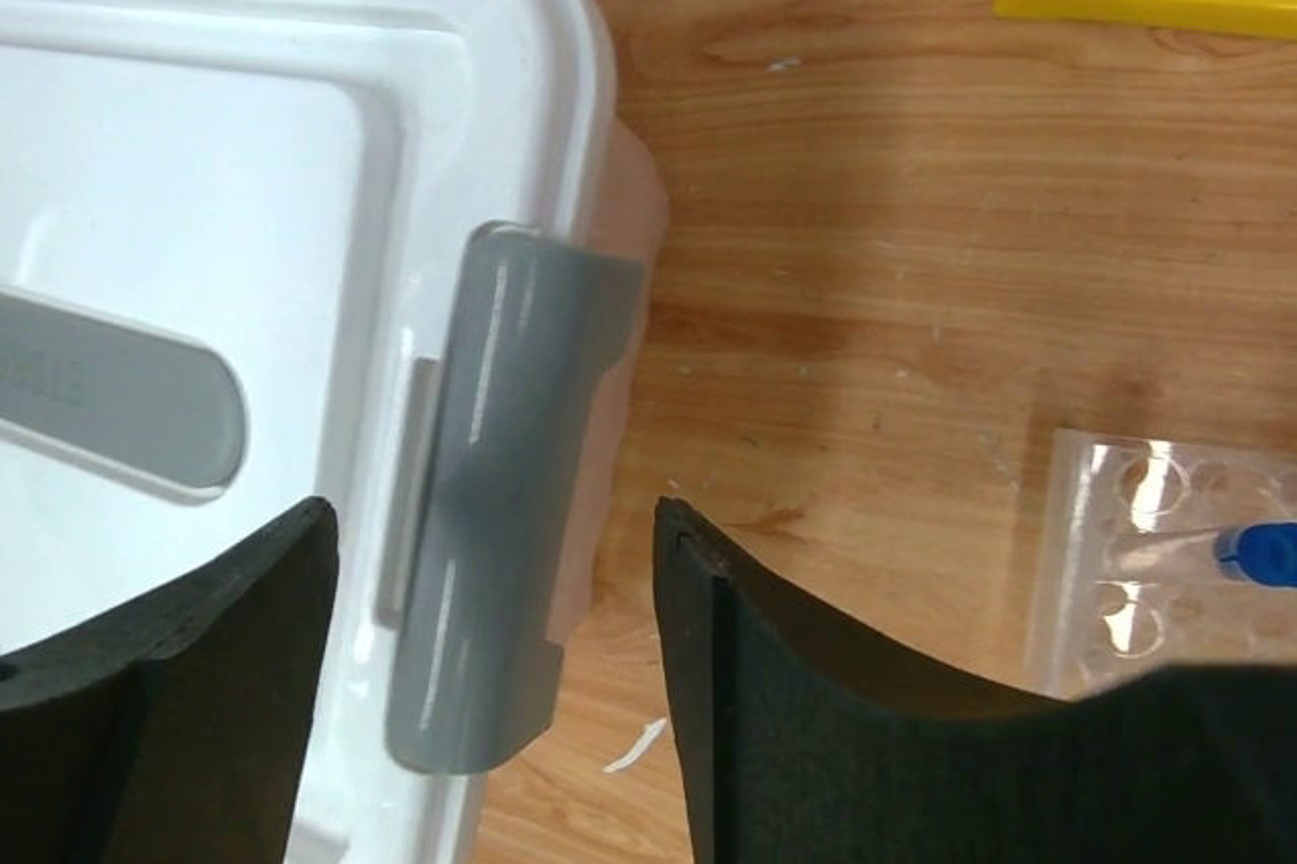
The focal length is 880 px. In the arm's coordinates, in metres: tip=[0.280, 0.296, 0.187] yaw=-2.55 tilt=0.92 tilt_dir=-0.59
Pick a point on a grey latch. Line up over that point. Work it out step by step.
Grey latch: at (545, 310)
Going straight down, the gripper lands at: (529, 511)
Offset right in the image: about 0.005 m
Offset up in the image: about 0.036 m
Image right, in the arm's axes = (cos(yaw), sin(yaw)) = (cos(-2.55), sin(-2.55)) = (-0.830, -0.558)
Image up, in the arm's axes = (-sin(yaw), cos(yaw)) = (0.558, -0.830)
Move = offset right * image right + offset up * image up = 0.005 * (-0.830, -0.558) + 0.036 * (0.558, -0.830) = (0.016, -0.033) m
New position = tip + move = (0.280, 0.296) + (0.016, -0.033) = (0.296, 0.263) m
Distance to move = sqrt(0.016^2 + (-0.033)^2) = 0.037 m
Lined up to begin with (within 0.02 m)? 0.037 >= 0.02, so no
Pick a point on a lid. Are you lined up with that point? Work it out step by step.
Lid: at (120, 159)
Going straight down, the gripper lands at: (529, 511)
Offset right in the image: about -0.097 m
Offset up in the image: about 0.072 m
Image right, in the arm's axes = (cos(yaw), sin(yaw)) = (cos(-2.55), sin(-2.55)) = (-0.830, -0.558)
Image up, in the arm's axes = (-sin(yaw), cos(yaw)) = (0.558, -0.830)
Move = offset right * image right + offset up * image up = -0.097 * (-0.830, -0.558) + 0.072 * (0.558, -0.830) = (0.121, -0.006) m
New position = tip + move = (0.280, 0.296) + (0.121, -0.006) = (0.401, 0.290) m
Distance to move = sqrt(0.121^2 + (-0.006)^2) = 0.121 m
Lined up (within 0.02 m)? 0.121 >= 0.02, so no
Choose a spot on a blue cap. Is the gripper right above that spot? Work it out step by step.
Blue cap: at (1275, 553)
Going straight down, the gripper lands at: (529, 511)
Offset right in the image: about 0.127 m
Offset up in the image: about -0.010 m
Image right, in the arm's axes = (cos(yaw), sin(yaw)) = (cos(-2.55), sin(-2.55)) = (-0.830, -0.558)
Image up, in the arm's axes = (-sin(yaw), cos(yaw)) = (0.558, -0.830)
Move = offset right * image right + offset up * image up = 0.127 * (-0.830, -0.558) + (-0.010) * (0.558, -0.830) = (-0.111, -0.063) m
New position = tip + move = (0.280, 0.296) + (-0.111, -0.063) = (0.169, 0.233) m
Distance to move = sqrt((-0.111)^2 + (-0.063)^2) = 0.128 m
Lined up (within 0.02 m)? 0.128 >= 0.02, so no
